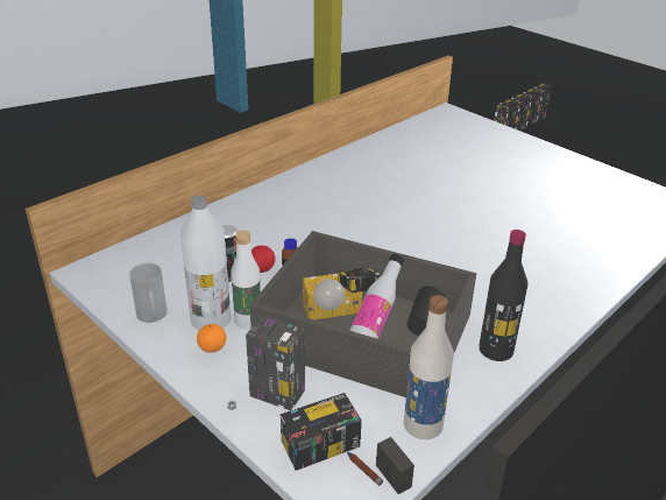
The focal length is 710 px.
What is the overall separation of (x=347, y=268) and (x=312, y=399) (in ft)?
1.236

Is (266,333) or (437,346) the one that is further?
(266,333)

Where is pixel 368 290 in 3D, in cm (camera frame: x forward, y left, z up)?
(148.3, -7.5, -8.5)

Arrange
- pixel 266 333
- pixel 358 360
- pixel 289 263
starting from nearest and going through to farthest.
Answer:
pixel 266 333 < pixel 358 360 < pixel 289 263

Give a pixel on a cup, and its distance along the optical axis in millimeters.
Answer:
(422, 309), 1532 millimeters

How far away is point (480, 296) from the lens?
1675 mm

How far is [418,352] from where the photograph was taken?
1.230 meters

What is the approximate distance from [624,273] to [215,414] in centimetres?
106.4

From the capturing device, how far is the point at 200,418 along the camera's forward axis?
1390 mm

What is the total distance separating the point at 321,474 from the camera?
126.4 cm

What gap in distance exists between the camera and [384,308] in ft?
4.768

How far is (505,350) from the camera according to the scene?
1.481 metres

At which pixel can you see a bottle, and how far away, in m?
[429,375], 1.234 m

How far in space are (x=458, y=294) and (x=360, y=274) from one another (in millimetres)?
231

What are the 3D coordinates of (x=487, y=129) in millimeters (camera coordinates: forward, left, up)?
(2430, -539, 418)

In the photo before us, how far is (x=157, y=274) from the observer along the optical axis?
1.583 m

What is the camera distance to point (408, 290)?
164.2cm

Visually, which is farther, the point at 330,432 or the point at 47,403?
the point at 47,403

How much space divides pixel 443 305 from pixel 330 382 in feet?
1.222

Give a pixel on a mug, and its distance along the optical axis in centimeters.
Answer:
[148, 293], 151.9 centimeters
